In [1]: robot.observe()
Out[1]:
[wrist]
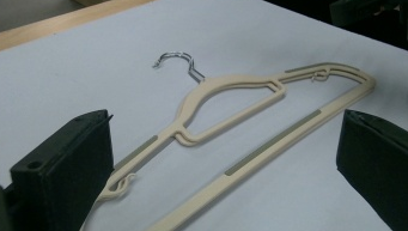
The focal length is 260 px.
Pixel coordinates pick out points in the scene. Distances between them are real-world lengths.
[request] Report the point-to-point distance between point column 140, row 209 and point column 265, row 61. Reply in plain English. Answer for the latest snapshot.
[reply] Best guess: 27.3 cm.
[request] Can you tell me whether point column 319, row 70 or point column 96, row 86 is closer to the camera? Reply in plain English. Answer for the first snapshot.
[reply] Point column 96, row 86 is the nearer one.
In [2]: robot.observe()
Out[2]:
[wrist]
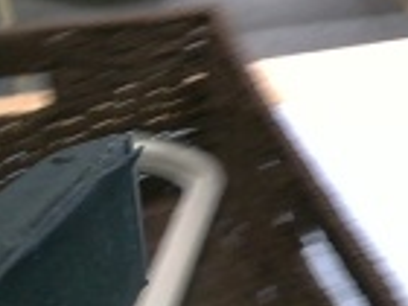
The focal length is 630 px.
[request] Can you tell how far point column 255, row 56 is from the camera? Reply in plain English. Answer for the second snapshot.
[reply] Around 168.6 cm.
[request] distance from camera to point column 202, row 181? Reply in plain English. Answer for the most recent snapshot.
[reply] I'd say 39.5 cm.
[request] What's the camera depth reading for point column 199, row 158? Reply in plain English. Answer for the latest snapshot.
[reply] It's about 40.1 cm away.
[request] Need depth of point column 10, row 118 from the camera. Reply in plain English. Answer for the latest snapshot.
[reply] Somewhere near 36.2 cm.
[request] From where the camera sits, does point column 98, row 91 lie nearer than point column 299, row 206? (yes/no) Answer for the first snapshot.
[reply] no
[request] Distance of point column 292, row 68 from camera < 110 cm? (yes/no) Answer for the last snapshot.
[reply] yes
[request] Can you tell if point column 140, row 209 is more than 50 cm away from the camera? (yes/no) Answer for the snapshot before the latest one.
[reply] no
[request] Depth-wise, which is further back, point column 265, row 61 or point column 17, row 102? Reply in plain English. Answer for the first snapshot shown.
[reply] I'd go with point column 265, row 61.
